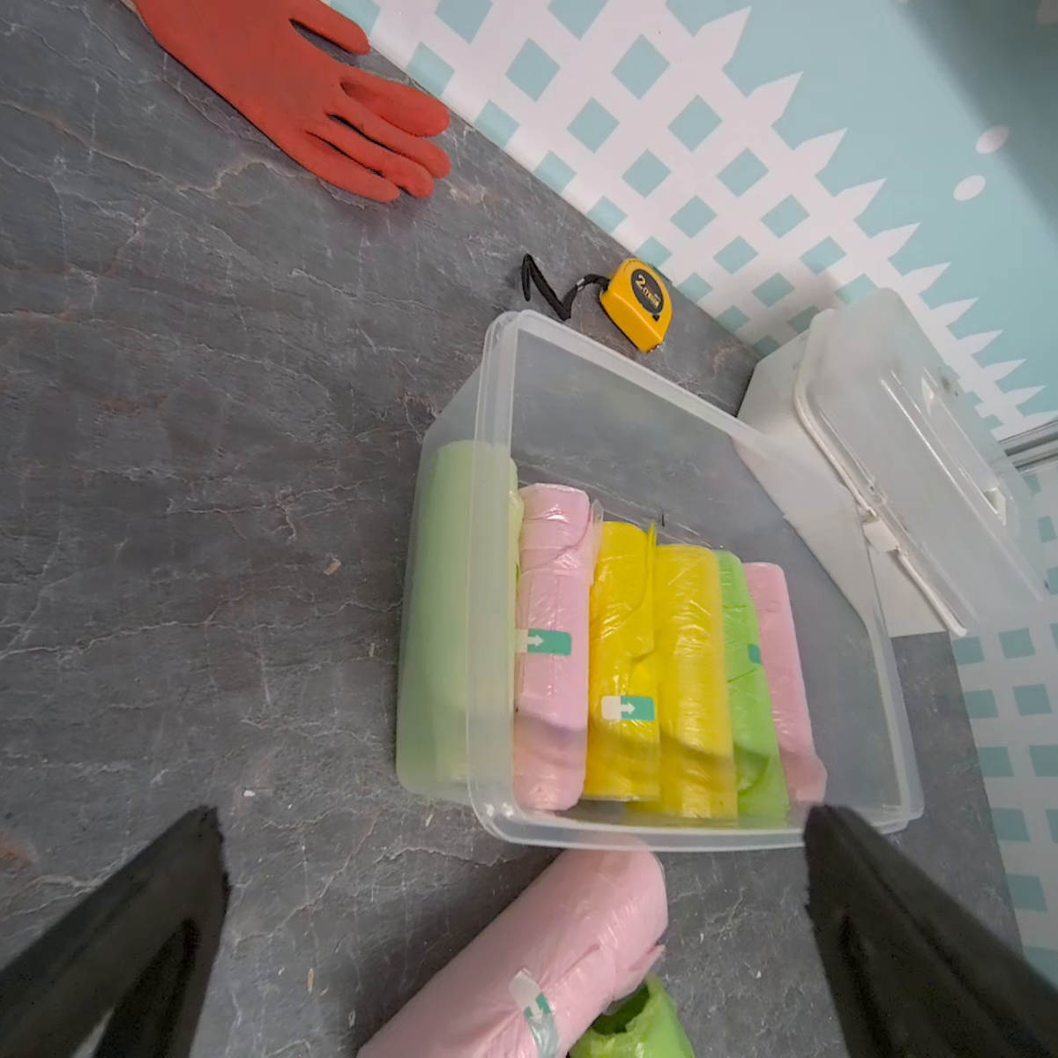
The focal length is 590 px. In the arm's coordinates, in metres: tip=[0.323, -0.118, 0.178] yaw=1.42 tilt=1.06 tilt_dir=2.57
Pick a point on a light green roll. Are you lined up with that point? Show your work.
Light green roll: pixel (761, 784)
Spot straight below the gripper: (243, 834)
Gap right in the picture ≈ 0.253 m
Gap up in the picture ≈ 0.020 m
Picture right, in the arm's axes = (cos(yaw), sin(yaw)) = (cos(1.42), sin(1.42)) = (0.150, 0.989)
Picture up, in the arm's axes = (-sin(yaw), cos(yaw)) = (-0.989, 0.150)
Move = gap right * picture right + gap up * picture up = 0.253 * (0.150, 0.989) + 0.020 * (-0.989, 0.150) = (0.018, 0.253) m
New position = tip + move = (0.323, -0.118) + (0.018, 0.253) = (0.341, 0.135) m
Distance to move = sqrt(0.018^2 + 0.253^2) = 0.254 m
Lined up (within 0.02 m)? 0.254 >= 0.02, so no
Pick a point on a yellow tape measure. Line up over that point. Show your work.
Yellow tape measure: pixel (632, 295)
Spot straight below the gripper: (243, 834)
Gap right in the picture ≈ 0.209 m
Gap up in the picture ≈ 0.335 m
Picture right, in the arm's axes = (cos(yaw), sin(yaw)) = (cos(1.42), sin(1.42)) = (0.150, 0.989)
Picture up, in the arm's axes = (-sin(yaw), cos(yaw)) = (-0.989, 0.150)
Move = gap right * picture right + gap up * picture up = 0.209 * (0.150, 0.989) + 0.335 * (-0.989, 0.150) = (-0.300, 0.257) m
New position = tip + move = (0.323, -0.118) + (-0.300, 0.257) = (0.023, 0.139) m
Distance to move = sqrt((-0.300)^2 + 0.257^2) = 0.395 m
Lined up before the move (within 0.02 m)? 0.395 >= 0.02, so no
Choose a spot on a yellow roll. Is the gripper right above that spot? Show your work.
Yellow roll: pixel (620, 637)
Spot straight below the gripper: (243, 834)
Gap right in the picture ≈ 0.151 m
Gap up in the picture ≈ 0.080 m
Picture right, in the arm's axes = (cos(yaw), sin(yaw)) = (cos(1.42), sin(1.42)) = (0.150, 0.989)
Picture up, in the arm's axes = (-sin(yaw), cos(yaw)) = (-0.989, 0.150)
Move = gap right * picture right + gap up * picture up = 0.151 * (0.150, 0.989) + 0.080 * (-0.989, 0.150) = (-0.056, 0.161) m
New position = tip + move = (0.323, -0.118) + (-0.056, 0.161) = (0.267, 0.043) m
Distance to move = sqrt((-0.056)^2 + 0.161^2) = 0.170 m
Lined up (within 0.02 m)? 0.170 >= 0.02, so no
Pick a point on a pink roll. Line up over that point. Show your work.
Pink roll: pixel (567, 945)
Spot straight below the gripper: (243, 834)
Gap right in the picture ≈ 0.118 m
Gap up in the picture ≈ -0.038 m
Picture right, in the arm's axes = (cos(yaw), sin(yaw)) = (cos(1.42), sin(1.42)) = (0.150, 0.989)
Picture up, in the arm's axes = (-sin(yaw), cos(yaw)) = (-0.989, 0.150)
Move = gap right * picture right + gap up * picture up = 0.118 * (0.150, 0.989) + (-0.038) * (-0.989, 0.150) = (0.055, 0.111) m
New position = tip + move = (0.323, -0.118) + (0.055, 0.111) = (0.378, -0.007) m
Distance to move = sqrt(0.055^2 + 0.111^2) = 0.124 m
Lined up before the move (within 0.02 m)? 0.124 >= 0.02, so no
